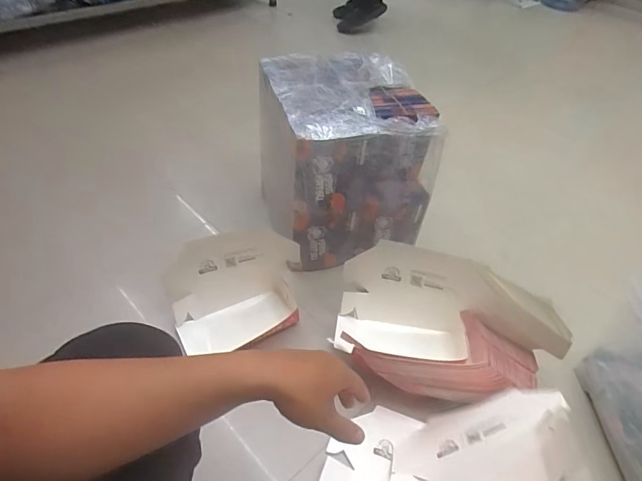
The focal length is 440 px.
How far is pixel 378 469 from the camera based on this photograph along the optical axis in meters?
0.751

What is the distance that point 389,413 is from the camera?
2.694ft

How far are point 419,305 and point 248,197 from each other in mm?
764

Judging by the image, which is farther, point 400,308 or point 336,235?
point 336,235

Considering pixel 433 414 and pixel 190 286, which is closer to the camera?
pixel 433 414

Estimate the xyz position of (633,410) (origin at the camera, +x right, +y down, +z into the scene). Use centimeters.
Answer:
(54.5, 29.7, 77.4)

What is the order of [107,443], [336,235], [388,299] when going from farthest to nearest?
1. [336,235]
2. [388,299]
3. [107,443]

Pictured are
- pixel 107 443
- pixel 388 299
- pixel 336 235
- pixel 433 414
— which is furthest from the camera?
pixel 336 235

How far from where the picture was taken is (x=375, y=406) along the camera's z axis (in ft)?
2.710

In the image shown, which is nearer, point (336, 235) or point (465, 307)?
point (465, 307)

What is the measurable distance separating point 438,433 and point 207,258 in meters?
0.558

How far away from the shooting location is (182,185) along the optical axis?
175.1cm

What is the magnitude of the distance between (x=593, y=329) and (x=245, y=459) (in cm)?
73.4

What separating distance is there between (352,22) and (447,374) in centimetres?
212.7

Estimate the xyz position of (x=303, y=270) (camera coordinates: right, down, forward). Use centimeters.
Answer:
(-4.1, 7.2, 105.5)

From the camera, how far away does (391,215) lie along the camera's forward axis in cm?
102.6

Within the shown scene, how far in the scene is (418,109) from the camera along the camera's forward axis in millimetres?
956

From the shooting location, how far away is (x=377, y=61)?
41.85 inches

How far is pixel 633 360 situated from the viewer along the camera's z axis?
86.8cm

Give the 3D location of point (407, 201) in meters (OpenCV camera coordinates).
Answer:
(0.197, -0.090, 1.015)

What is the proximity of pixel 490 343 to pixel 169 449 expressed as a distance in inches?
22.62

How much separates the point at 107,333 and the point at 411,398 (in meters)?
0.540

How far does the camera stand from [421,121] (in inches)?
34.36
